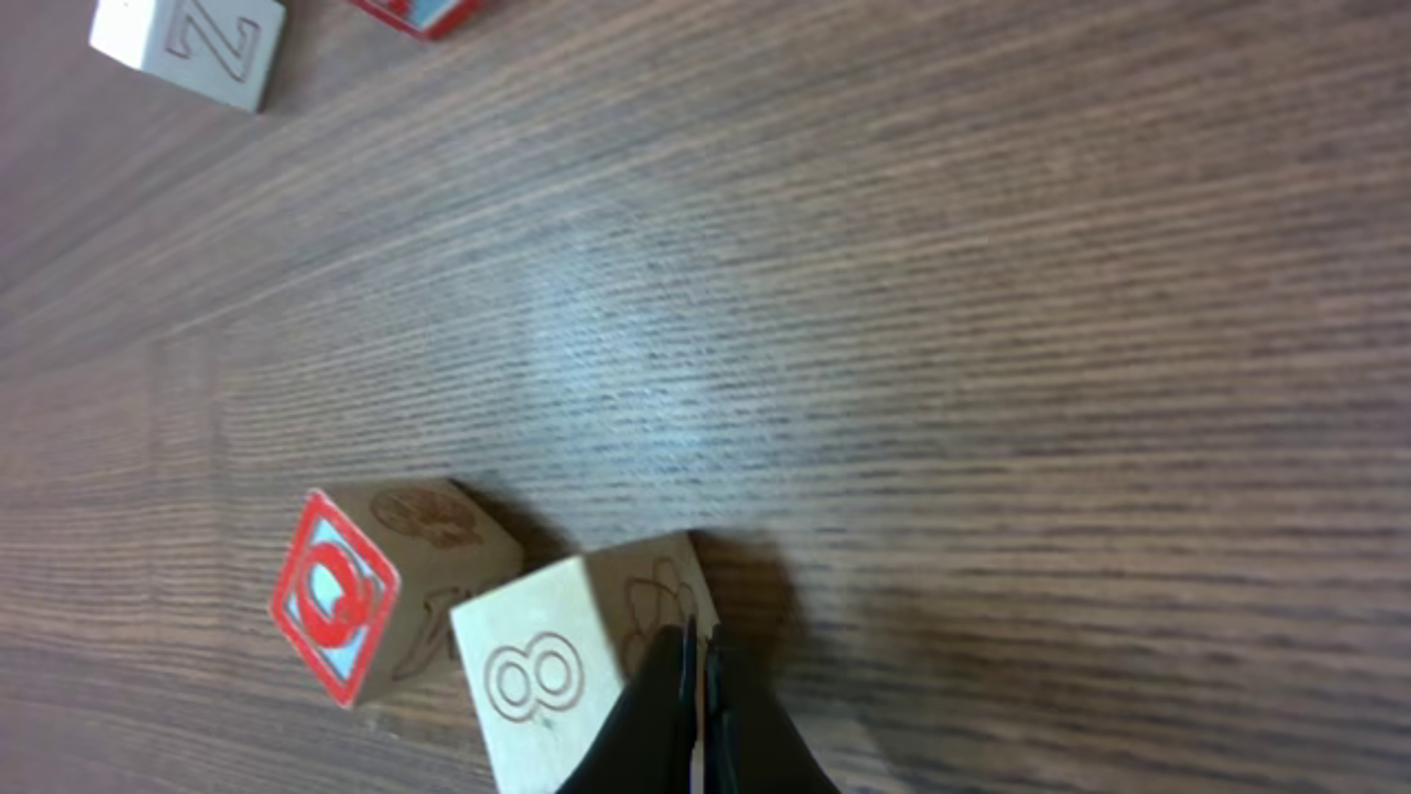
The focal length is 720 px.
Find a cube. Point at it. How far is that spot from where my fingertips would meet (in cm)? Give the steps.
Where the fingertips would meet: pixel (697, 657), depth ≈ 9.5 cm
Cube: pixel (400, 550), depth ≈ 12.4 cm
Ahead = object depth - fingertip depth = 12.4 - 9.5 = 2.9 cm
Right of the fingertips ≈ -5.2 cm
Down from the fingertips ≈ -0.8 cm
Distance = sqrt(ahead^2 + right^2 + down^2) = sqrt(2.9^2 + (-5.2)^2 + (-0.8)^2) = 6.0 cm
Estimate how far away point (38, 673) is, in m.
0.26
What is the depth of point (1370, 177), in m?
0.08
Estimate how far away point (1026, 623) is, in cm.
9.9
